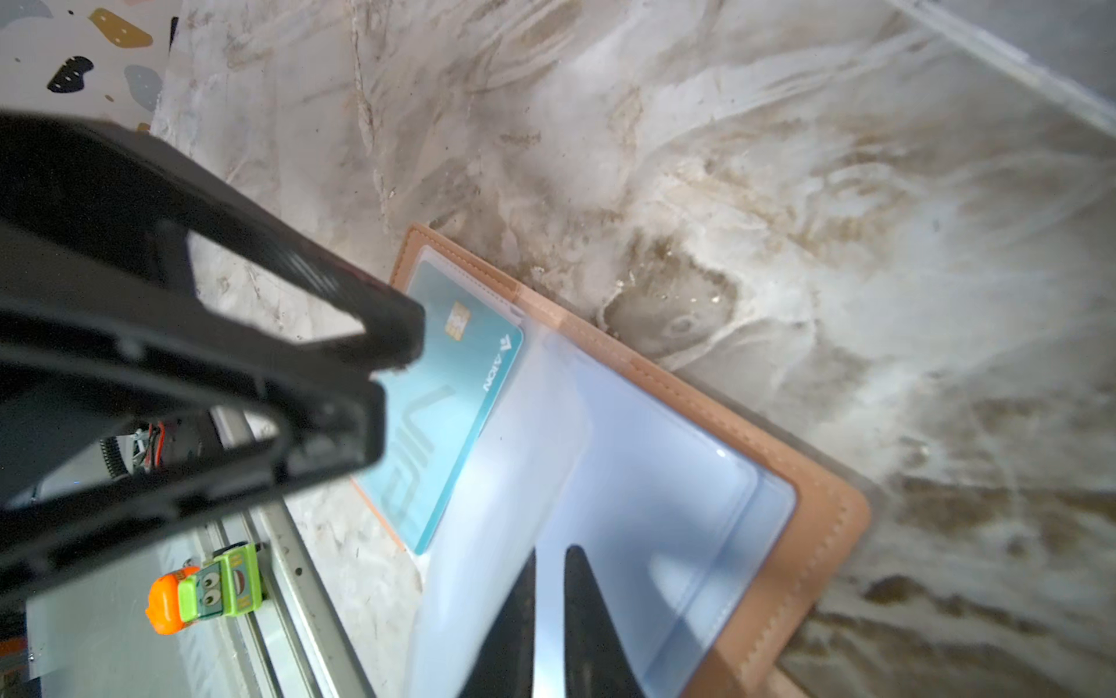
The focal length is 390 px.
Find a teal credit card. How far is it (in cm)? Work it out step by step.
Position in the image: (443, 394)
Opposite edges: (377, 508), (473, 294)
Apparent span = sqrt((473 - 377)^2 + (508 - 294)^2) = 235 px
Actual span: about 8.6 cm
Distance from the camera = focal length * actual span / apparent span = 390 * 8.6 / 235 = 14.3 cm
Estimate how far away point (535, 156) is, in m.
0.133
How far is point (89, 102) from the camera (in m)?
0.400
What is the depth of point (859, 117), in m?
0.087
